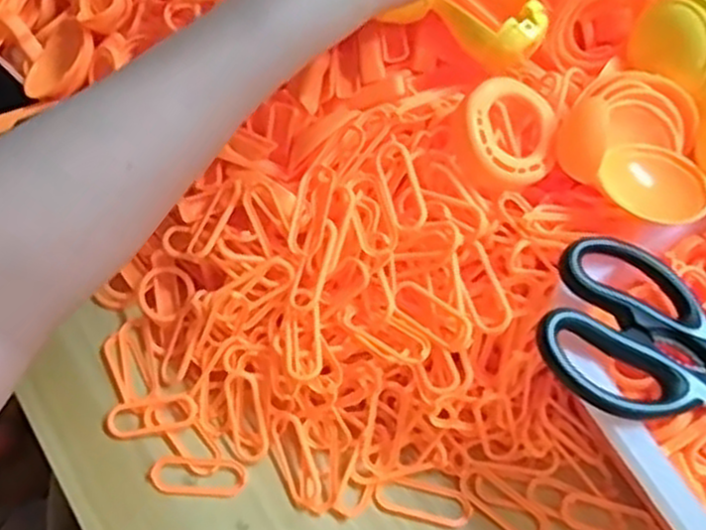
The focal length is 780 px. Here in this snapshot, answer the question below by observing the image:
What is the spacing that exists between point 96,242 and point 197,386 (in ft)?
0.53

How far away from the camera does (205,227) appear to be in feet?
1.50

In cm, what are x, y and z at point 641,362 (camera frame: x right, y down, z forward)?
(13.3, 4.7, 39.0)

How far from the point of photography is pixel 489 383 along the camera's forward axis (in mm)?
432

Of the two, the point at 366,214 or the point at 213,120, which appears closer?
the point at 213,120

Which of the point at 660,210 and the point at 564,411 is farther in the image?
the point at 564,411

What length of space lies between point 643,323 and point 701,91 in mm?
126

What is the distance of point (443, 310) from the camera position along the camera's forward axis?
0.42 meters

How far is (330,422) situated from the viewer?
449 mm

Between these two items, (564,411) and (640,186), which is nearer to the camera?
(640,186)

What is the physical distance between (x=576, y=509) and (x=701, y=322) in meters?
0.12

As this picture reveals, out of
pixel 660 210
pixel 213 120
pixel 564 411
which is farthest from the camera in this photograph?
pixel 564 411

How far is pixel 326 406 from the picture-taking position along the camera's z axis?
44.1 centimetres

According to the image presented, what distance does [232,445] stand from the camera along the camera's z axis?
0.45m

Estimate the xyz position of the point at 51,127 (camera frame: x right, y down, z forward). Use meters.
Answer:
(-0.122, -0.055, 0.305)

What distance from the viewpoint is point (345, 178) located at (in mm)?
444

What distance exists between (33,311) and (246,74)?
134 millimetres

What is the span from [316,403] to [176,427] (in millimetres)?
83

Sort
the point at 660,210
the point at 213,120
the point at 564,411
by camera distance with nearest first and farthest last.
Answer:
the point at 213,120 < the point at 660,210 < the point at 564,411

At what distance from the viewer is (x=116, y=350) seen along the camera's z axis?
469 millimetres

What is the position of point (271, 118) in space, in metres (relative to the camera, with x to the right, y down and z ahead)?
(-0.050, -0.084, 0.460)

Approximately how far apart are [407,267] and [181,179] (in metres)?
0.14

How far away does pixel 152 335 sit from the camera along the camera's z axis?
472 millimetres
